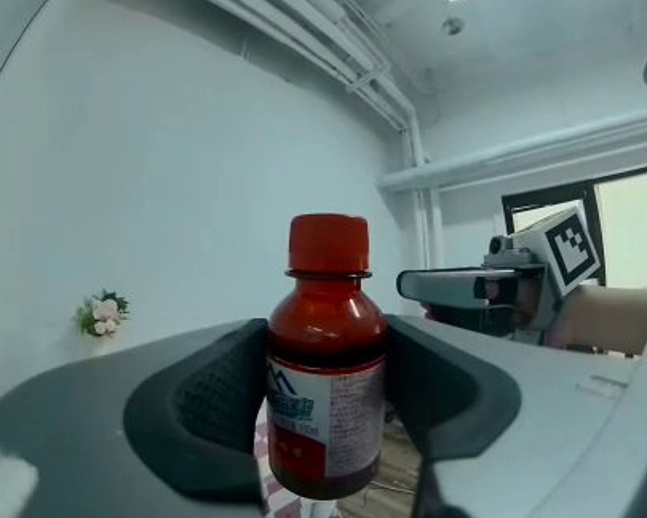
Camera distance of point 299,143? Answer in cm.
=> 165 cm
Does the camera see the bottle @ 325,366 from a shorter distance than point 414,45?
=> yes
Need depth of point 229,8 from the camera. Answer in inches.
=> 35 in
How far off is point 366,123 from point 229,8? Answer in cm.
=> 186 cm
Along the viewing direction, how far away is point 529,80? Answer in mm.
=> 1580 mm
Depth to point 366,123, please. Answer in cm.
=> 239 cm
